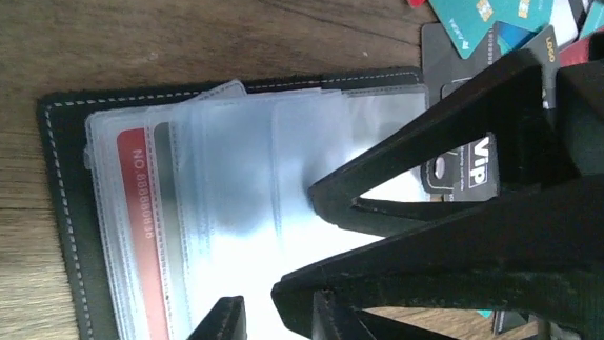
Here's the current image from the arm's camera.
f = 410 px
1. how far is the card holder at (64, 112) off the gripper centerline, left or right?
left 2.5 inches
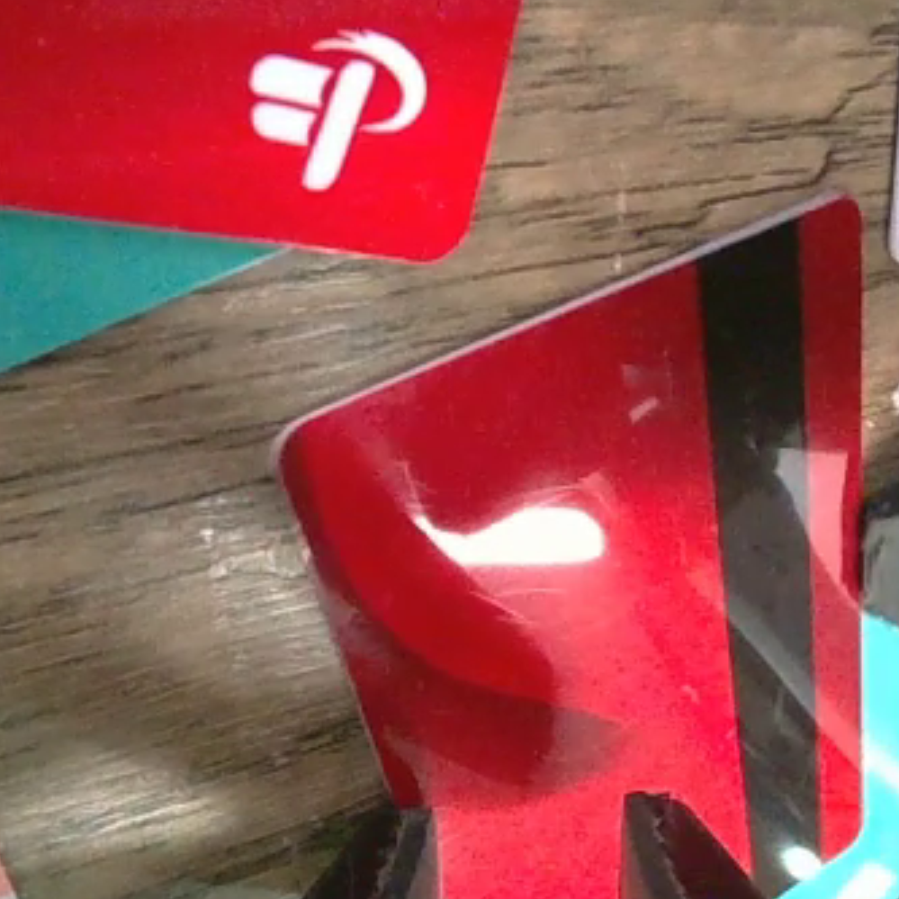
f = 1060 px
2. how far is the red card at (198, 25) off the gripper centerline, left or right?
left 0.7 inches
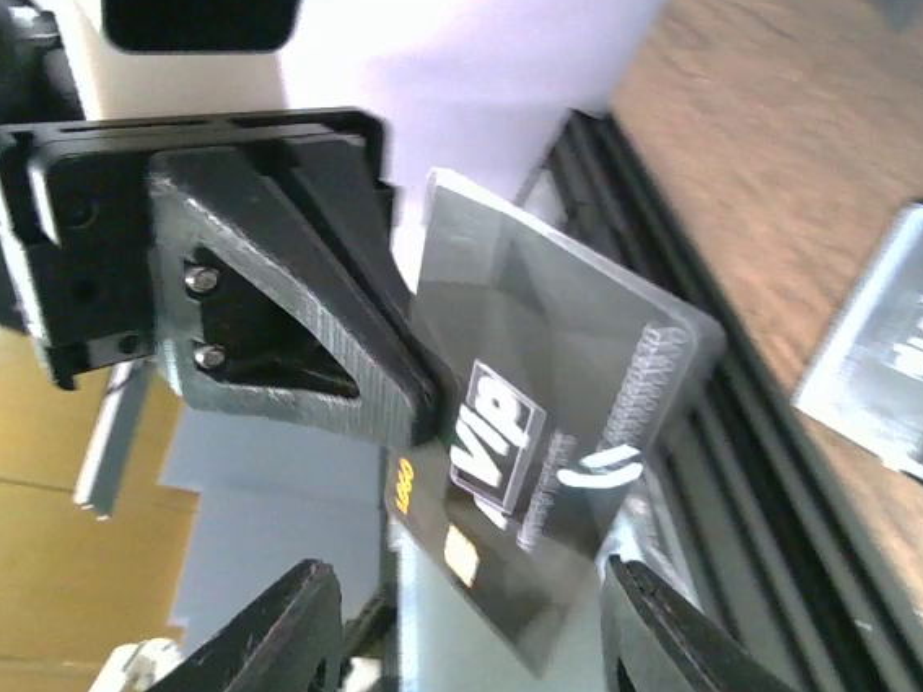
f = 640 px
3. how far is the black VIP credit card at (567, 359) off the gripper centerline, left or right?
right 0.5 inches
